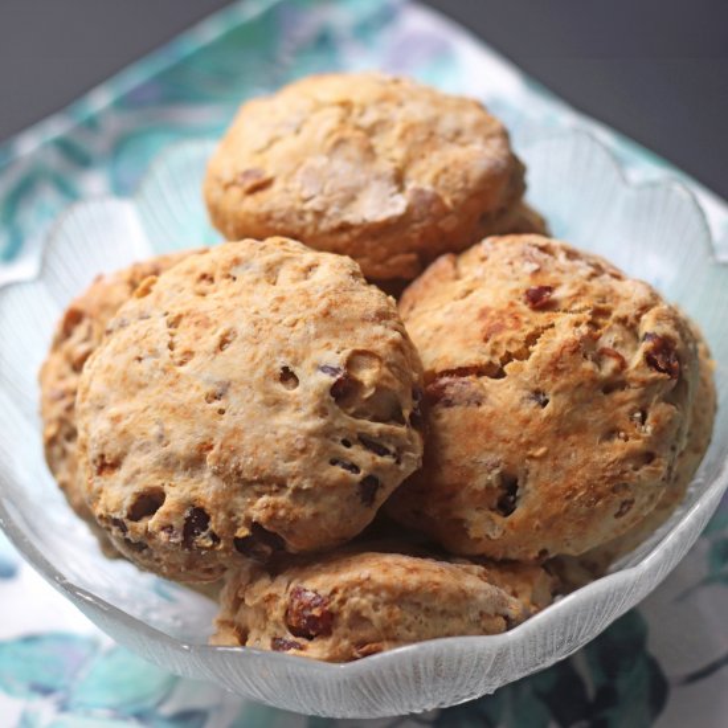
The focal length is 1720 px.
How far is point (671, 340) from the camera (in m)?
0.36
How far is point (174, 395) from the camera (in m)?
0.35
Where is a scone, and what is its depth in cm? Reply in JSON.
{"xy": [246, 408], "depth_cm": 34.2}
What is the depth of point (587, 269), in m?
0.38
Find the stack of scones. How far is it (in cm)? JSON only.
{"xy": [373, 387], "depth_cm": 34.1}
